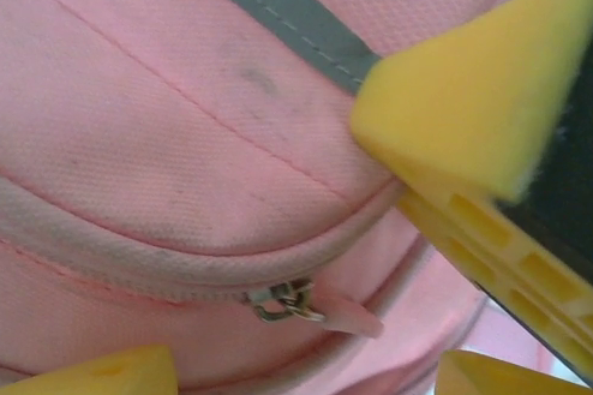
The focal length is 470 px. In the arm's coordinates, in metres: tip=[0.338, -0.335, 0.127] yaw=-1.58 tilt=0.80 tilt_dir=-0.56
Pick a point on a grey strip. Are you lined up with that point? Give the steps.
Grey strip: pixel (269, 1)
Where the gripper would land if it went straight down: (273, 364)
Gap right in the image ≈ -0.017 m
Gap up in the image ≈ 0.068 m
Image right, in the arm's axes = (cos(yaw), sin(yaw)) = (cos(-1.58), sin(-1.58)) = (-0.009, -1.000)
Image up, in the arm's axes = (-sin(yaw), cos(yaw)) = (1.000, -0.009)
Move = gap right * image right + gap up * image up = -0.017 * (-0.009, -1.000) + 0.068 * (1.000, -0.009) = (0.068, 0.016) m
New position = tip + move = (0.338, -0.335) + (0.068, 0.016) = (0.406, -0.319) m
Length of the move = sqrt(0.068^2 + 0.016^2) = 0.070 m
Lined up (within 0.02 m)? 0.070 >= 0.02, so no
